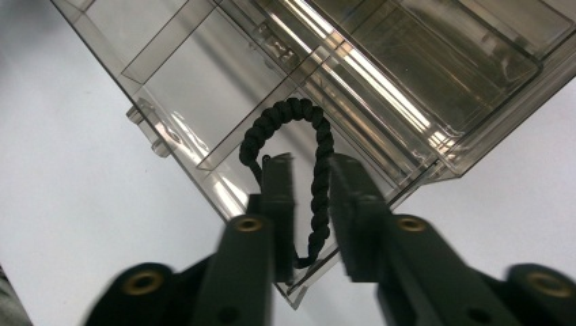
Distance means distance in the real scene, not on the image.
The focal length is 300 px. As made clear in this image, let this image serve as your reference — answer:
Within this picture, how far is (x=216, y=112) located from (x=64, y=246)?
0.563 ft

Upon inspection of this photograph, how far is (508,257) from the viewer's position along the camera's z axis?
0.18 metres

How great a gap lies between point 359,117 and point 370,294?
0.12m

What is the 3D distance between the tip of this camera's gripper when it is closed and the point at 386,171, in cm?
10.8

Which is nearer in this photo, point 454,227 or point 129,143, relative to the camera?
point 454,227

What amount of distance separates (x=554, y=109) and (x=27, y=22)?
1.467ft

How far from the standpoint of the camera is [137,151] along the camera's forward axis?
9.62 inches

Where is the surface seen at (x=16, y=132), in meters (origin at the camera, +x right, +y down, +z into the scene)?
(-0.248, -0.029, 0.270)

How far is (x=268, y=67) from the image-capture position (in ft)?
0.77

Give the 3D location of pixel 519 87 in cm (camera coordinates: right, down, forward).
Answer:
(8.3, -2.7, 10.5)

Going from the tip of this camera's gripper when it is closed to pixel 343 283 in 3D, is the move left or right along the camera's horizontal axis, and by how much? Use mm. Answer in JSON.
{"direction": "right", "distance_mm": 30}

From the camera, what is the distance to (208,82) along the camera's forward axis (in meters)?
0.24

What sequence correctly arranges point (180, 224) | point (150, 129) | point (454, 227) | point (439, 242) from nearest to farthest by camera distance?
point (439, 242)
point (150, 129)
point (454, 227)
point (180, 224)

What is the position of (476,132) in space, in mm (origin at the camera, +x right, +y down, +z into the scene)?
(67, -11, 104)

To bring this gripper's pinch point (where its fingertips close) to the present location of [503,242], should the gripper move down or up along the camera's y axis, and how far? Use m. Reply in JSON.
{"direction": "down", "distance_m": 0.042}

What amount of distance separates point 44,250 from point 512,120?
0.33 m

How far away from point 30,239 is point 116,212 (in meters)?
0.09

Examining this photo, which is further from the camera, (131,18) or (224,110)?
(131,18)

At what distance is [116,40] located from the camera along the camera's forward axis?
0.914ft

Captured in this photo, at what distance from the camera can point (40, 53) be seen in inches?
10.88

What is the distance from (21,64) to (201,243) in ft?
0.82

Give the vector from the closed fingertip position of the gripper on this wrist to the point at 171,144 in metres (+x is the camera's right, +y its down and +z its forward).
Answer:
(-0.066, -0.018, 0.033)

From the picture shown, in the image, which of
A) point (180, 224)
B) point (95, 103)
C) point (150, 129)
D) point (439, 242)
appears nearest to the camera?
point (439, 242)

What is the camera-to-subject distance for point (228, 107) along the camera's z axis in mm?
234

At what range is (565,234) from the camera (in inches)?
7.14

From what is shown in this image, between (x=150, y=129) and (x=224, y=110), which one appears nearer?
(x=150, y=129)

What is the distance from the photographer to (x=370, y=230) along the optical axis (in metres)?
0.08
